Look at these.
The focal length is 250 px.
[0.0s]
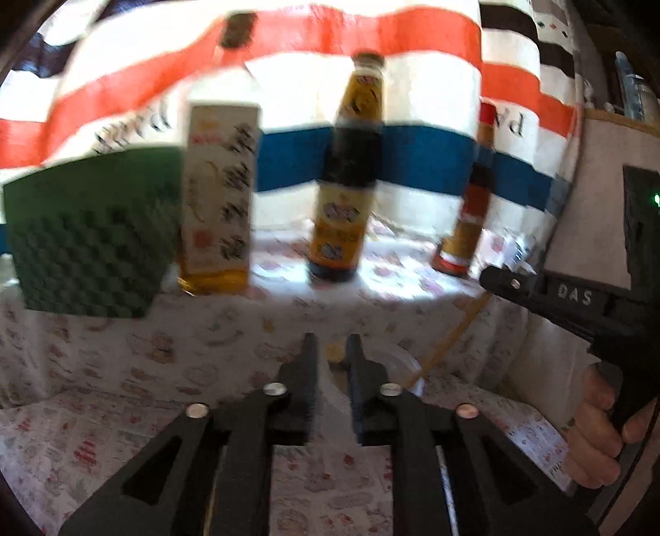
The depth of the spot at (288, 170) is 23.4 centimeters.
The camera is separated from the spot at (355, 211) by 23.5 centimeters.
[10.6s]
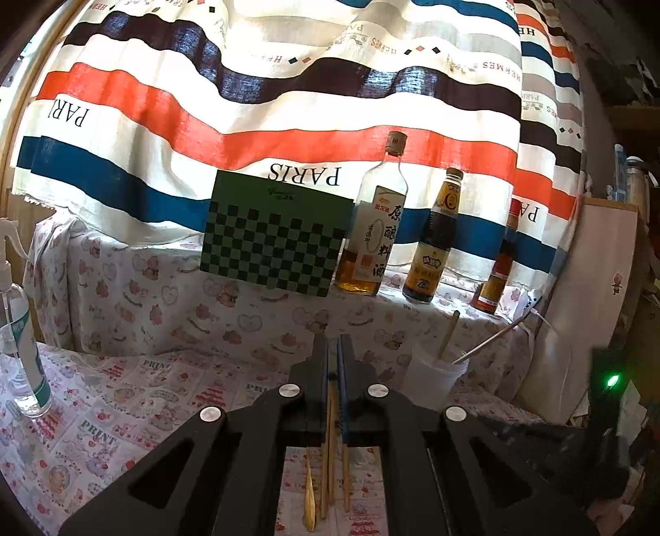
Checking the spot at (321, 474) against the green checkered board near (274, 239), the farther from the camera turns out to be the green checkered board near (274, 239).
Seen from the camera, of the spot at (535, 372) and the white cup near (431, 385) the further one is the spot at (535, 372).
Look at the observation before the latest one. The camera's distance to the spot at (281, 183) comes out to 24.0 centimeters.
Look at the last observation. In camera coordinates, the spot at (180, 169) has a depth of 31.1 centimeters.
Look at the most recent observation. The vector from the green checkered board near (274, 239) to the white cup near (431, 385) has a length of 30.5 centimeters.
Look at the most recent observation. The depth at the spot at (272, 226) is 29.8 centimeters.
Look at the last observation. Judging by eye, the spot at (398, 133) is 32.8 centimeters from the camera.
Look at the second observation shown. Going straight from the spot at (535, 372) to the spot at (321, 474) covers 53.9 centimeters.
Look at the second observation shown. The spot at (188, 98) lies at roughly 27.3 centimeters from the camera.
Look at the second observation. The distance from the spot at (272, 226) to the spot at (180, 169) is 18.6 centimeters.
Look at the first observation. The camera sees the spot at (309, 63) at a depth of 17.8 centimeters.
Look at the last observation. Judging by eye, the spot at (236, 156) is 34.3 centimeters from the camera.
